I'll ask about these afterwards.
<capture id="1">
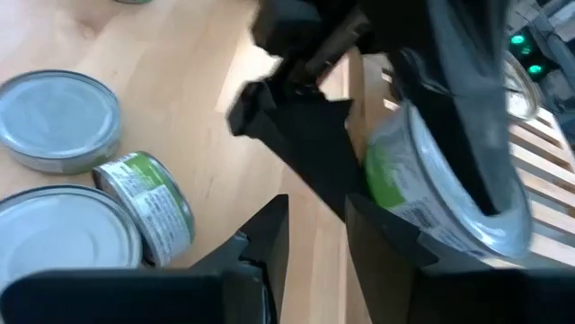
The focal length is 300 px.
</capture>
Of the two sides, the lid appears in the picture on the left.
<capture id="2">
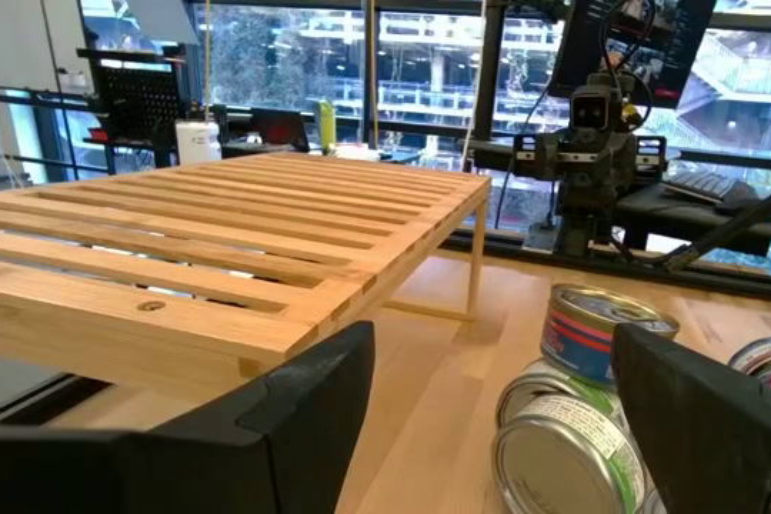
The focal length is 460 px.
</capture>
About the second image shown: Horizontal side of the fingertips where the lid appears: right
